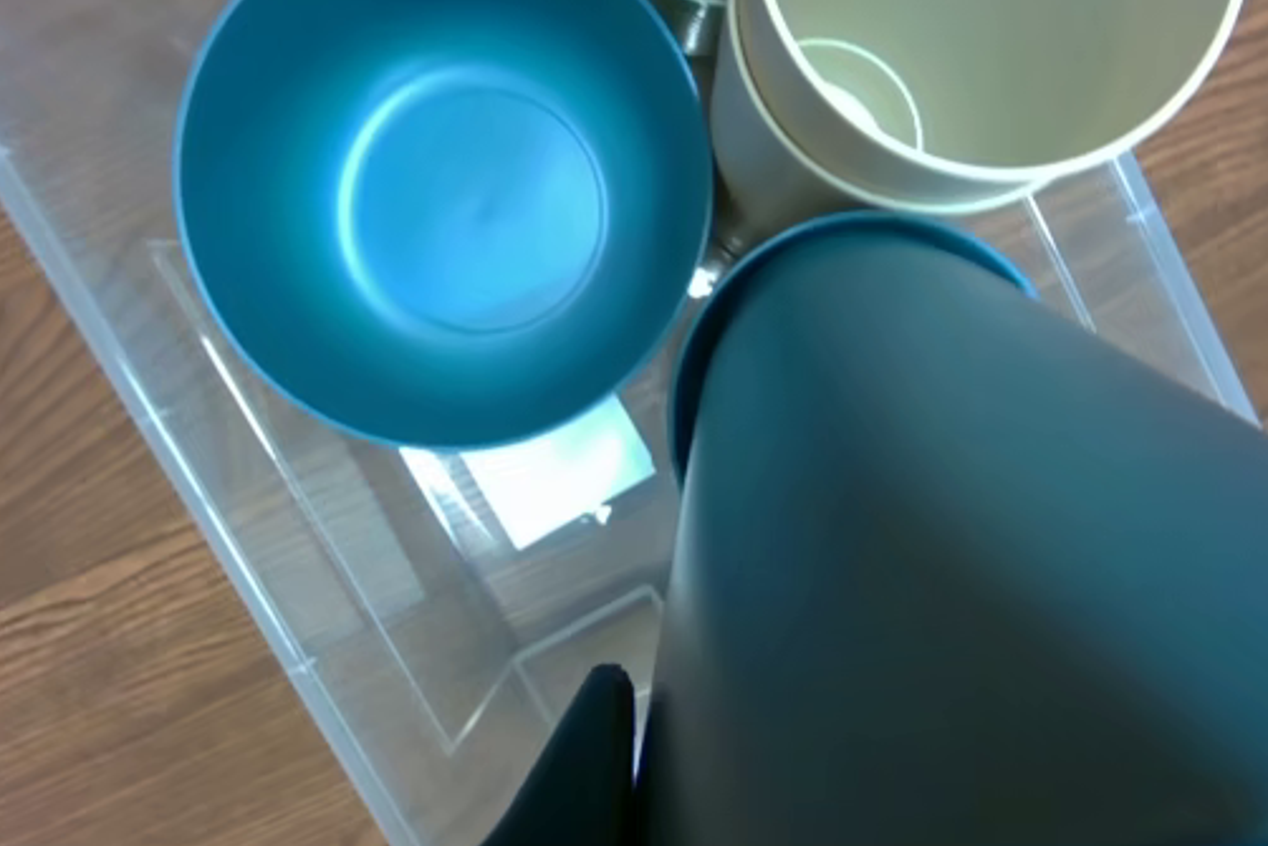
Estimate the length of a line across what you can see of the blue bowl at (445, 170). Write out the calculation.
Physical span ≈ 16.7 cm
Opposite edges: (178, 202), (711, 202)
Apparent span = 711 - 178 = 533 px
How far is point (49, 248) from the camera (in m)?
0.219
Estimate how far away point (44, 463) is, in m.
0.358
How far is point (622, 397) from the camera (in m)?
0.357
